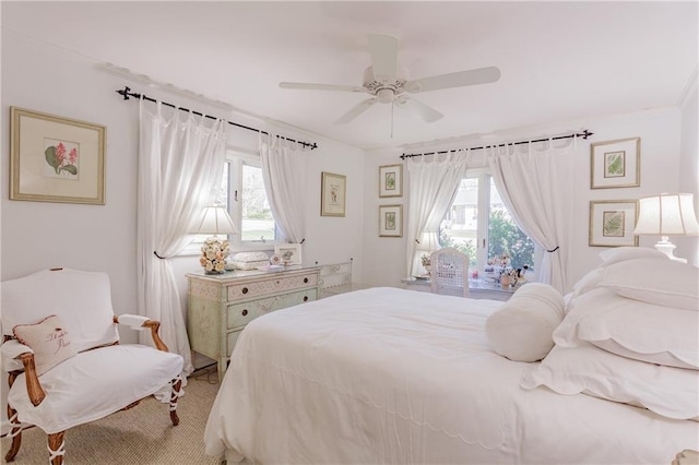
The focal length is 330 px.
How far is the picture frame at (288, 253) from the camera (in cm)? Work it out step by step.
Opposite edges: (274, 253), (302, 253)
Actual span ≈ 31.1 cm
Span in pixels = 302 − 274 = 28 px
Depth = focal length × actual span / span in pixels = 330 × 31.1 / 28 = 366.5 cm
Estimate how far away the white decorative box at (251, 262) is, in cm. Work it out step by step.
Opposite edges: (227, 261), (269, 260)
Actual span ≈ 41.6 cm
Span in pixels = √((269 − 227)² + (261 − 260)²) = 42 px
Depth = focal length × actual span / span in pixels = 330 × 41.6 / 42 = 326.9 cm
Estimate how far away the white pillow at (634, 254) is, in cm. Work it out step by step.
Opposite edges: (601, 264), (667, 256)
Actual span ≈ 37.8 cm
Span in pixels = √((667 − 601)² + (264 − 256)²) = 66 px
Depth = focal length × actual span / span in pixels = 330 × 37.8 / 66 = 189.0 cm
